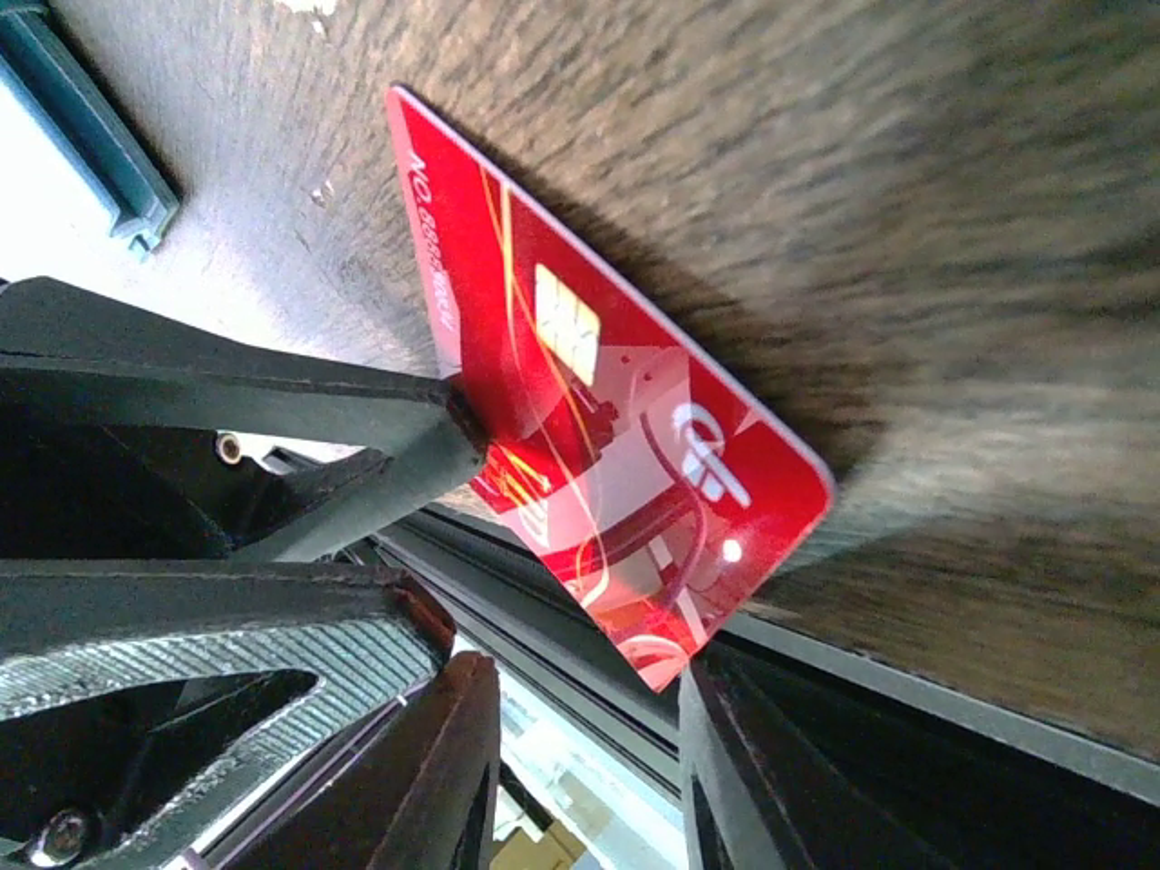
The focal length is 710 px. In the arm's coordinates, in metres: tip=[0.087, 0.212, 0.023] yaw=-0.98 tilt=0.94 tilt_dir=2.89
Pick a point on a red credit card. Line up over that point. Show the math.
Red credit card: at (638, 470)
Going straight down, the gripper lands at: (649, 628)
Error right in the picture ≈ -0.007 m
Error up in the picture ≈ 0.035 m
Picture right, in the arm's axes = (cos(yaw), sin(yaw)) = (cos(-0.98), sin(-0.98)) = (0.557, -0.830)
Picture up, in the arm's axes = (-sin(yaw), cos(yaw)) = (0.830, 0.557)
Move = error right · picture right + error up · picture up = -0.007 · (0.557, -0.830) + 0.035 · (0.830, 0.557) = (0.025, 0.025) m
Goal = tip + move = (0.087, 0.212) + (0.025, 0.025) = (0.112, 0.237) m
Distance to move = √(0.025² + 0.025²) = 0.035 m
Lined up before the move (within 0.02 m)? 0.035 ≥ 0.02, so no
